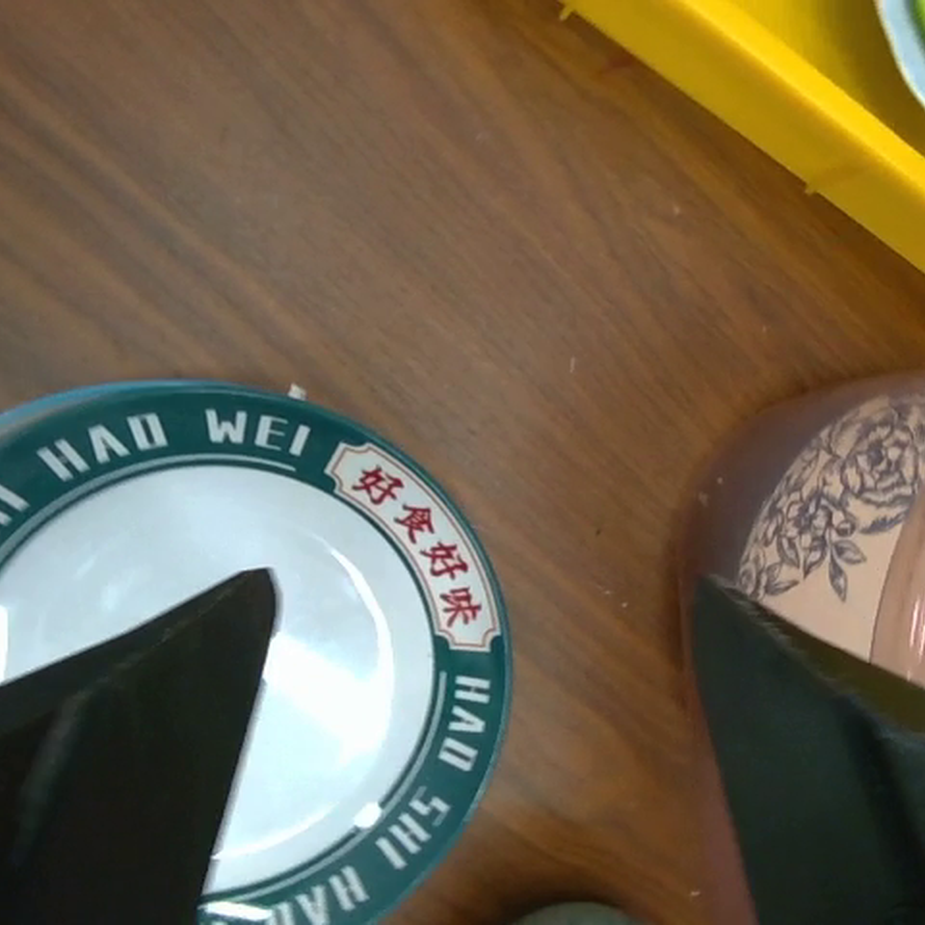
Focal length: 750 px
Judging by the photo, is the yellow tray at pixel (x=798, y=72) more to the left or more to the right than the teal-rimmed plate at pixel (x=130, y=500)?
right

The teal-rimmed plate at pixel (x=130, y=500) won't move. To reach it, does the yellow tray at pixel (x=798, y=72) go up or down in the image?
down

